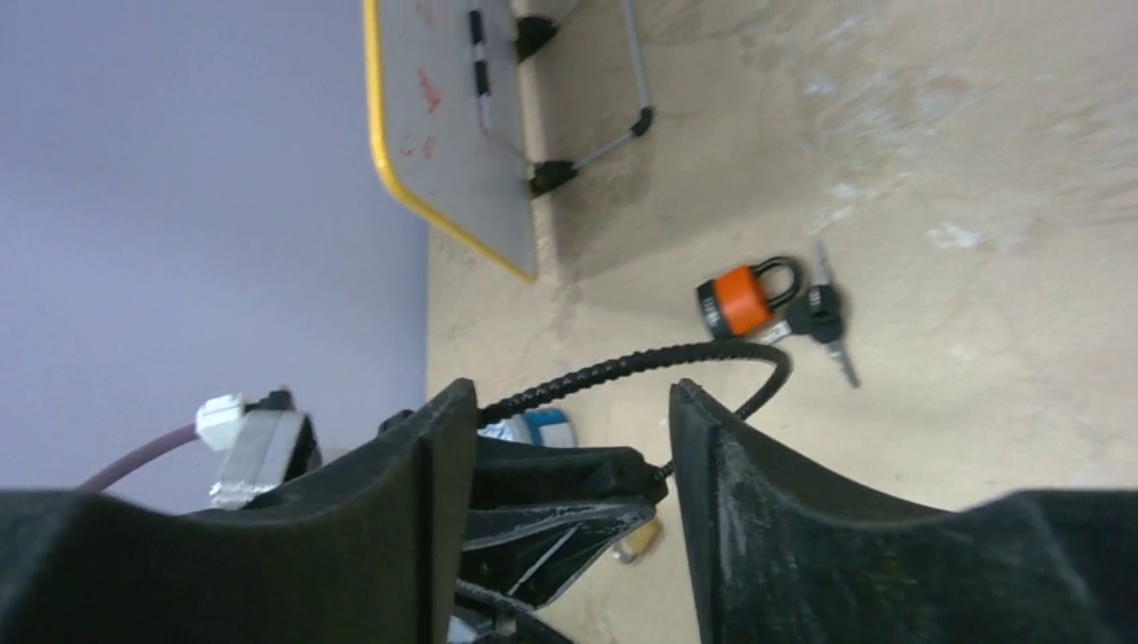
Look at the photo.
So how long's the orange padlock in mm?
Around 70mm
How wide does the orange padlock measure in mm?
Around 41mm
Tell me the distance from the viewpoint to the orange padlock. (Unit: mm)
Around 392mm
